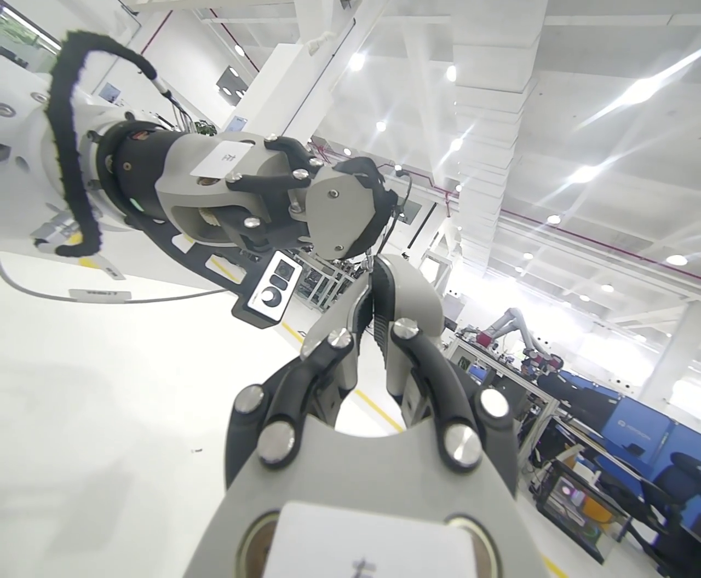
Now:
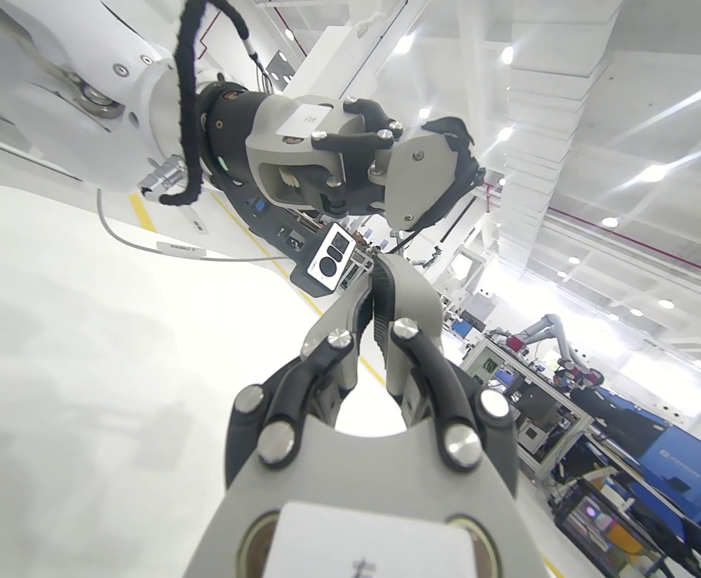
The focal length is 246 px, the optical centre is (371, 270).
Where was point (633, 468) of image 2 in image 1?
[597, 442]
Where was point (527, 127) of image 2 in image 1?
[475, 137]
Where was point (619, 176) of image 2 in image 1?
[556, 179]
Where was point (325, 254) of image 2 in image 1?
[268, 284]
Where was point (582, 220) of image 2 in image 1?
[531, 219]
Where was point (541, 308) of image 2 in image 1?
[504, 303]
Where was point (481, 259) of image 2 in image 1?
[447, 261]
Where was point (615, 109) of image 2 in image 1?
[547, 121]
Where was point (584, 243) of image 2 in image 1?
[534, 239]
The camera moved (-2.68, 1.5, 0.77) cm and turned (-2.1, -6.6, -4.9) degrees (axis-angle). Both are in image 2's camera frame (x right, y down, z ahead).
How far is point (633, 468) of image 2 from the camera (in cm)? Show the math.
Match in image 1: (597, 442)
Lens distortion: small
Corrected for the turn = (597, 442) rotated by (2.1, 6.6, 4.9) degrees = (630, 470)
Disparity in x = 630 - 633 = -3 px, too small to triangulate
Depth ≈ 221.3 cm
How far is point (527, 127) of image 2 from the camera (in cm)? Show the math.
Match in image 1: (475, 137)
Lens distortion: small
Corrected for the turn = (475, 137) rotated by (2.1, 6.6, 4.9) degrees = (526, 128)
Disparity in x = 526 - 527 = -1 px, too small to triangulate
Depth ≈ 415.4 cm
